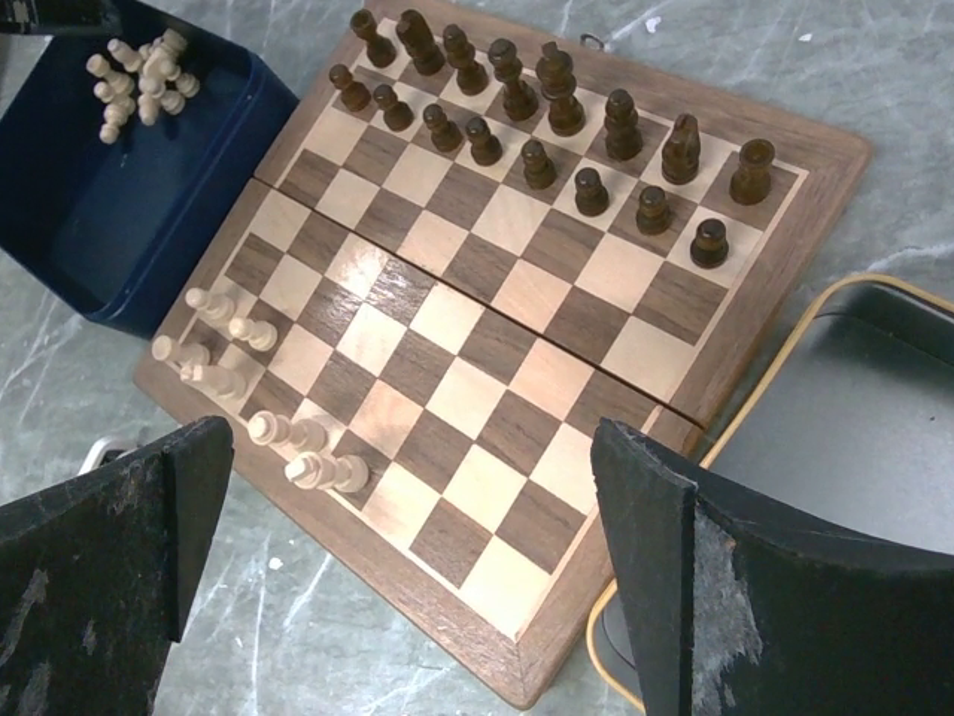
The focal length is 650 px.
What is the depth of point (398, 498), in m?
0.312
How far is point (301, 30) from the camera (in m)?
0.438
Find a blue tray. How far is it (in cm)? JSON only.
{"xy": [100, 212], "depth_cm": 46.4}
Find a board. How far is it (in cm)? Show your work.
Position in the image: (382, 237)
Opposite edges: (327, 547), (628, 61)
Size in pixels = sqrt((628 - 327)**2 + (547 - 61)**2) = 572 px
Real size ~ 28.5 cm
Depth = focal length * real size / size in pixels = 650 * 28.5 / 572 = 32.4 cm
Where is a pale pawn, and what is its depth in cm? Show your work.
Position in the image: (254, 331)
Opposite edges: (230, 320), (274, 342)
Size in pixels = sqrt((274 - 230)**2 + (342 - 320)**2) = 49 px
Real size ~ 2.7 cm
Depth = focal length * real size / size in pixels = 650 * 2.7 / 49 = 35.8 cm
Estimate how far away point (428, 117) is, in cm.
33.0
